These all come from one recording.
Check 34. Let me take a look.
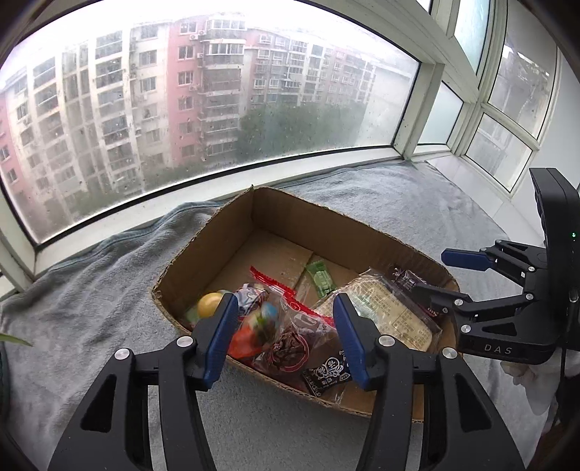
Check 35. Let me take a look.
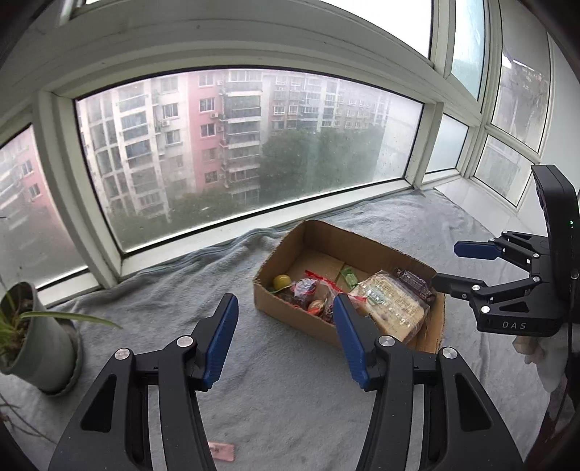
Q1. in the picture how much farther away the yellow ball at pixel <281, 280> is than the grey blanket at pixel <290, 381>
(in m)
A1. 0.080

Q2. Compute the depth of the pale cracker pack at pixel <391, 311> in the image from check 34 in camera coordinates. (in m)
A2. 0.173

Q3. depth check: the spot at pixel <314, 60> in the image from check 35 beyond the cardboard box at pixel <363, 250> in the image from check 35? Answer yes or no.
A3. no

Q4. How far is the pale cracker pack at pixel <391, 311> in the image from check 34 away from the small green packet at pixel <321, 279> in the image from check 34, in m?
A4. 0.085

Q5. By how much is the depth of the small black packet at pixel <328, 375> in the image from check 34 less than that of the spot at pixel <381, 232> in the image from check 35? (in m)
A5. 0.314

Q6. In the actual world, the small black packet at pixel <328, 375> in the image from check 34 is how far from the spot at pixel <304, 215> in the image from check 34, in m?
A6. 0.163

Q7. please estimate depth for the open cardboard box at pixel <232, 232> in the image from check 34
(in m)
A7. 0.230

